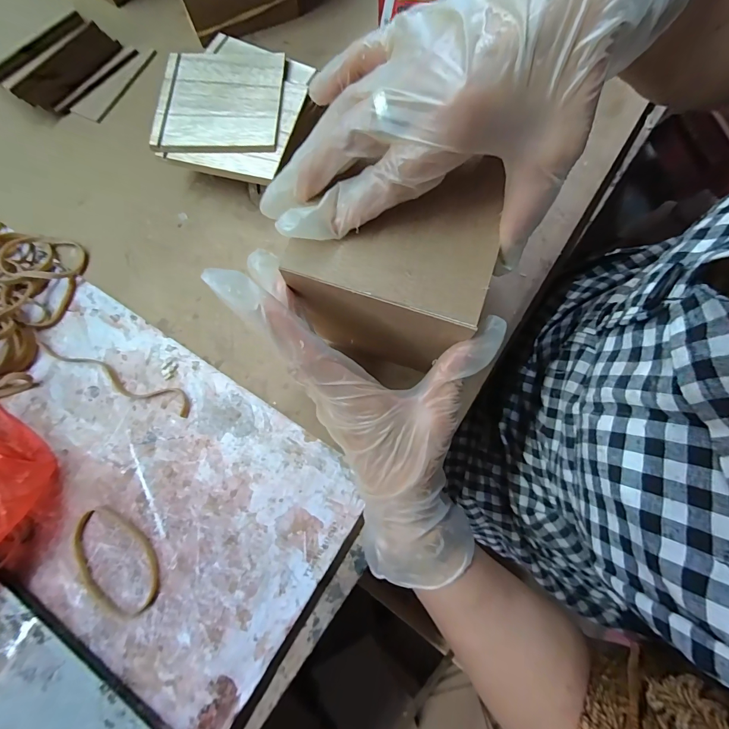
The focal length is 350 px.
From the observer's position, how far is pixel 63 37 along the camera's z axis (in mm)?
332

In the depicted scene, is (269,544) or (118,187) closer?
(269,544)

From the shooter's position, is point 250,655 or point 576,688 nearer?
point 576,688

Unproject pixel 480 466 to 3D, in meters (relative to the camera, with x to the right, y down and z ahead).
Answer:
(0.117, 0.103, 0.353)

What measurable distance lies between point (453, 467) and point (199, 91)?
0.426 metres

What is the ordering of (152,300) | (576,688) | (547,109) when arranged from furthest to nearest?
(152,300) → (576,688) → (547,109)

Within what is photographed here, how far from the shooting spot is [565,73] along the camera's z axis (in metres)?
0.139

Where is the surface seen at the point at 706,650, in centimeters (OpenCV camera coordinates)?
(12.2, 10.2, 12.5)

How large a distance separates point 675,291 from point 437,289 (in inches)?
4.14

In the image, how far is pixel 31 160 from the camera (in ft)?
1.131

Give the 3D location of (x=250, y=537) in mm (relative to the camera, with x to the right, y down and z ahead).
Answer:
(-84, 127, 259)

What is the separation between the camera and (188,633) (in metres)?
0.246

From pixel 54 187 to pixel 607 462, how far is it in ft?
1.623

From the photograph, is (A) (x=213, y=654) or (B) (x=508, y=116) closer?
(B) (x=508, y=116)

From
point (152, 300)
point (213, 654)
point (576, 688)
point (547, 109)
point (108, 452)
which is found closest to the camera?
point (547, 109)

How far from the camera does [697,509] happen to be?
5.60 inches

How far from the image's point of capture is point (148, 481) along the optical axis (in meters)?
0.268

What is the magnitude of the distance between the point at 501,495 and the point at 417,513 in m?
0.165

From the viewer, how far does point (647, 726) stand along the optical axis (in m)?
0.173

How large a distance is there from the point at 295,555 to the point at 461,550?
0.121 meters

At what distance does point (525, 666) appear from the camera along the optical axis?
0.677 feet

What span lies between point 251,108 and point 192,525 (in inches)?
13.67

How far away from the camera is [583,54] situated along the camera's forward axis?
136 millimetres
